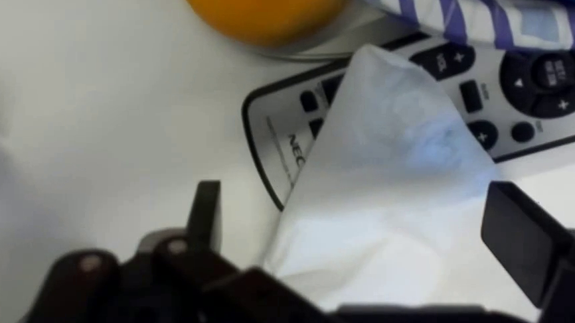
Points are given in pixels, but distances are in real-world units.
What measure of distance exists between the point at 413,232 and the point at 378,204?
18mm

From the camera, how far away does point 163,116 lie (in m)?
0.200

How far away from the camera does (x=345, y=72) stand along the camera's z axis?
18.0 centimetres

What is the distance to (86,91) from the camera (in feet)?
0.655

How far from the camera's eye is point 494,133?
0.565ft

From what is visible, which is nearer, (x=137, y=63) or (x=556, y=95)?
(x=556, y=95)

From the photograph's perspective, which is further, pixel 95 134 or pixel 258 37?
pixel 95 134

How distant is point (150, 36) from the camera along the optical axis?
0.190 meters

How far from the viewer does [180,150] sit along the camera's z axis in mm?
204

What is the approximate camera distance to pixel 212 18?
17.2 centimetres

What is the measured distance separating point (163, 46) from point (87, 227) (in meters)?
0.091

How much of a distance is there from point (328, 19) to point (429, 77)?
0.133 feet

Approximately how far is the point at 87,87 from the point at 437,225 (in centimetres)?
15.0

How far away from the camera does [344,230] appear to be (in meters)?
0.188

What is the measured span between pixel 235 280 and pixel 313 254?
10.1 centimetres

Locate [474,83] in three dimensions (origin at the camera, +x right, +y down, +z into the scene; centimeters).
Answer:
(6.2, -2.6, 16.6)

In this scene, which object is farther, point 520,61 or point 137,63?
point 137,63

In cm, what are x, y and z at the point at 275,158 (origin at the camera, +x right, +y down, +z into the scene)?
(-0.5, -0.1, 19.7)

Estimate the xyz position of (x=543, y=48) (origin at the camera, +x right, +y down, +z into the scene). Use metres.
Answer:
(0.072, -0.032, 0.141)

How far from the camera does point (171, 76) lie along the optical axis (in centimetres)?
19.5

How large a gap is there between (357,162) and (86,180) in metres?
0.119
